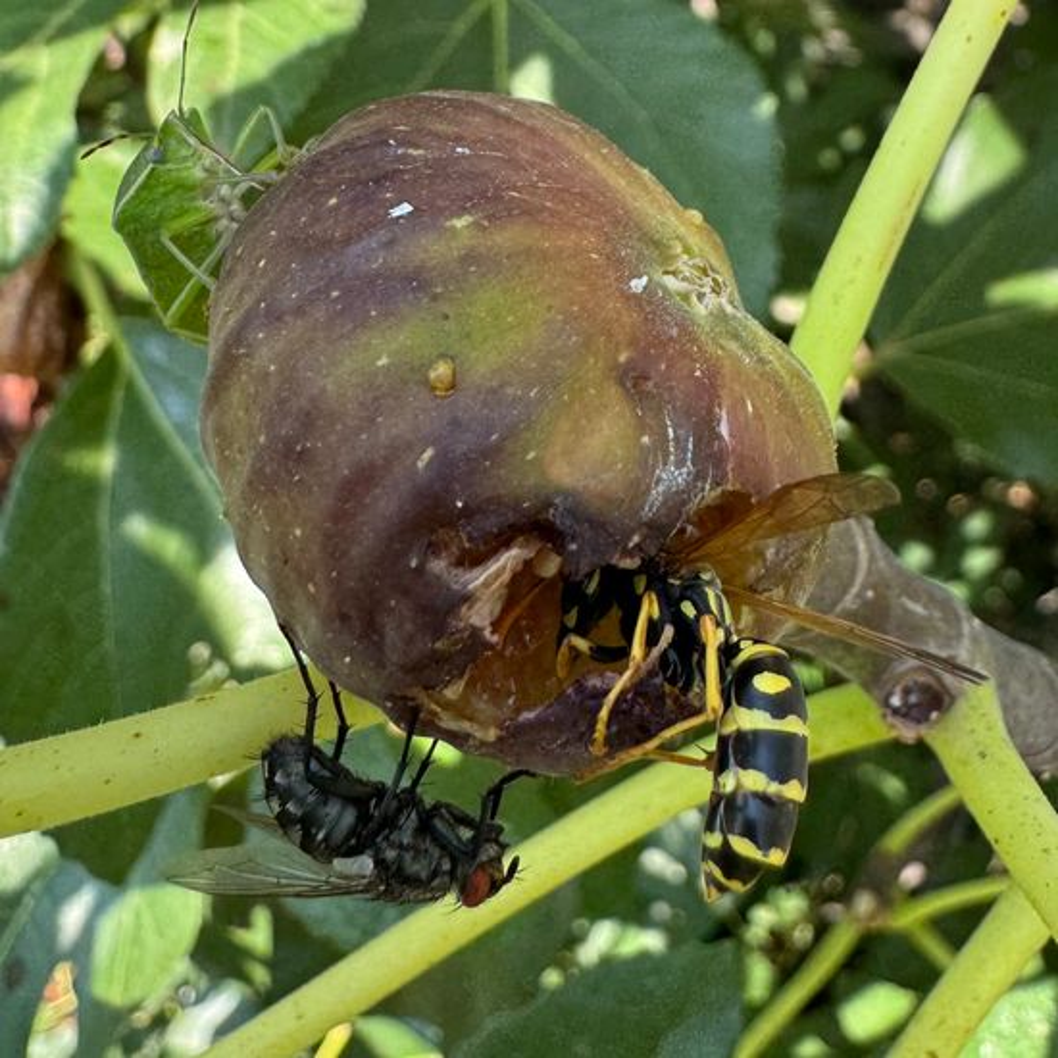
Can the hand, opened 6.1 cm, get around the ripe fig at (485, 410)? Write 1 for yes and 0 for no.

1

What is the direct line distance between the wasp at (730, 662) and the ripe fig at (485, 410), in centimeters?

approximately 2.5 cm

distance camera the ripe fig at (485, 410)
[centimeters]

approximately 13.3 cm

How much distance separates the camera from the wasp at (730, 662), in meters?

approximately 0.150 m

